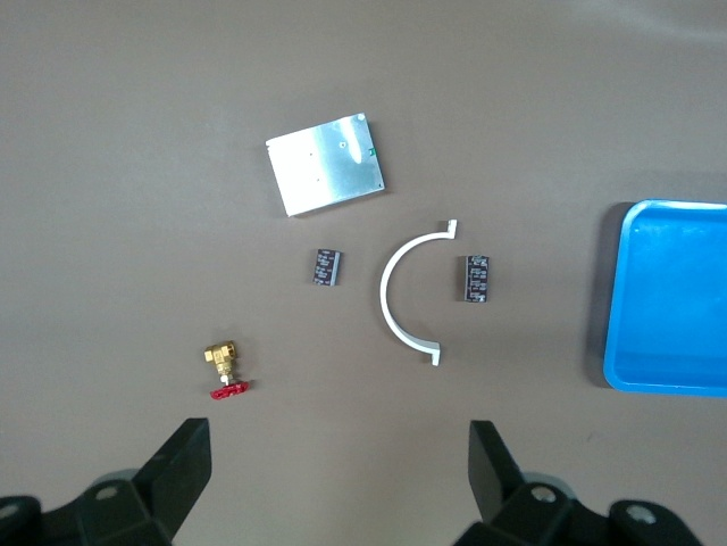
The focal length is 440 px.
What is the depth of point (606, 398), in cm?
63.8
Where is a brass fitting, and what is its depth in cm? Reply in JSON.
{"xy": [220, 355], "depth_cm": 60.6}
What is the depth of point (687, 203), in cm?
57.1
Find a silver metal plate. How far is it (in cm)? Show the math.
Position in the image: (324, 164)
Edge pixels: (277, 179), (375, 150)
Span in pixels = sqrt((375 - 277)^2 + (179 - 150)^2) = 102 px
Real span: about 13.0 cm
Distance from the camera = focal length * real span / span in pixels = 440 * 13.0 / 102 = 56.1 cm
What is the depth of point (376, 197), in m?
0.603
